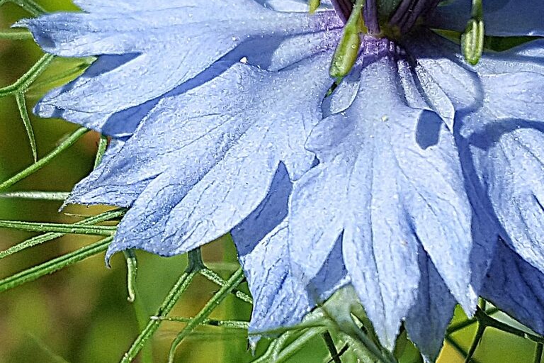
lens-to-blue petal located at <161, 40> distance - 3.5 inches
distance between the blue petal located at <161, 40> and the thin thread-like leaf located at <206, 310> - 0.6 inches
the point at <449, 219> camera distance - 3.1 inches
the thin thread-like leaf located at <206, 310> observed depth - 3.4 inches
the point at <489, 108> depth (from camera) - 3.4 inches
Euclidean the point at <203, 72>–the point at <489, 108> - 0.7 inches
